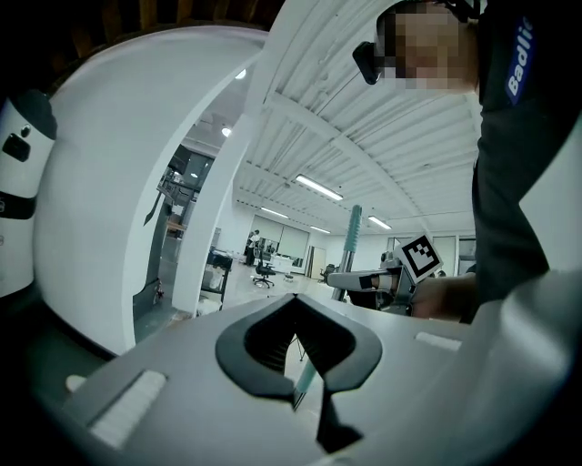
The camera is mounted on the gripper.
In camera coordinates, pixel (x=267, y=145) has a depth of 2.27 metres.
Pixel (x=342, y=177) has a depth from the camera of 2.69 metres.
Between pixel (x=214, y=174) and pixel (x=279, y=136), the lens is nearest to pixel (x=214, y=174).
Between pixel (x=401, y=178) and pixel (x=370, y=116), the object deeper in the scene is pixel (x=401, y=178).
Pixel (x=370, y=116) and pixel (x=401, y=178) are 1.47 metres apart.
